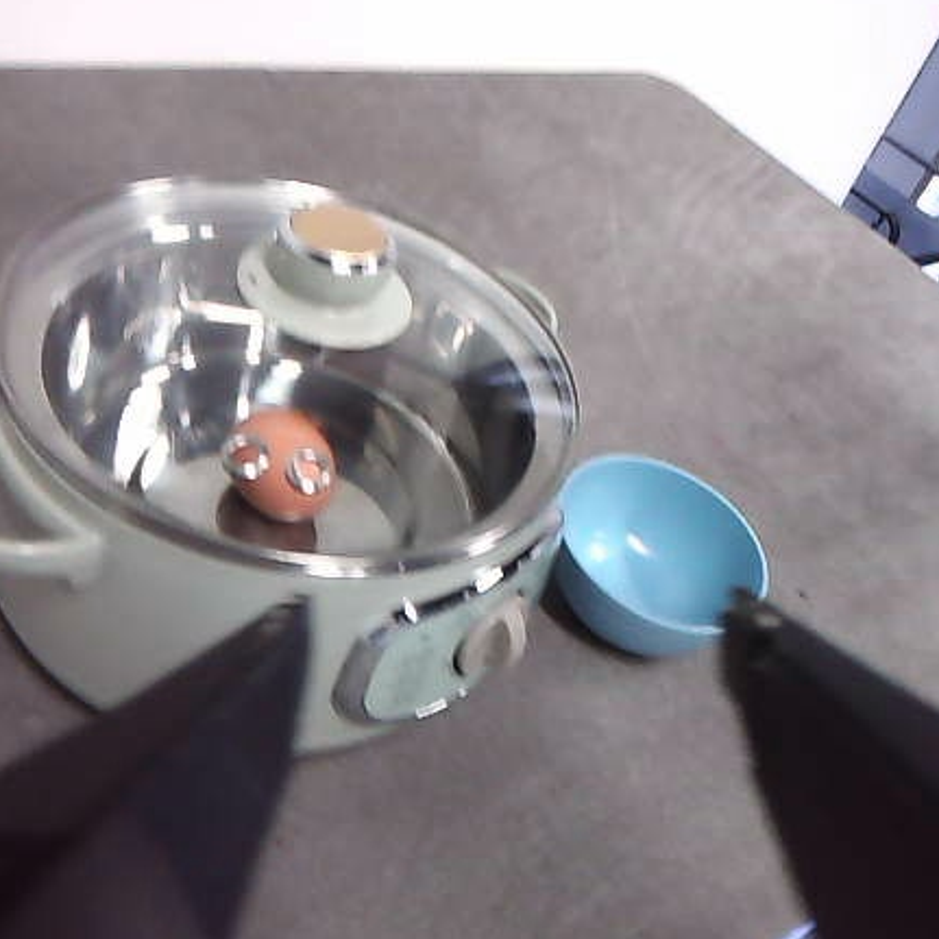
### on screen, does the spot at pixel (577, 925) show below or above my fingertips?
In the picture, the spot at pixel (577, 925) is below the fingertips.

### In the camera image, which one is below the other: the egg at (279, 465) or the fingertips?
The fingertips appear below the egg at (279, 465) in the camera image.

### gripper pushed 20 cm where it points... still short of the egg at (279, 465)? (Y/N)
Y

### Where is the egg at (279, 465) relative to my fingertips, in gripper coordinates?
It's 4.2 in to the left, 3.8 in down and 11.6 in forward in the gripper's frame.

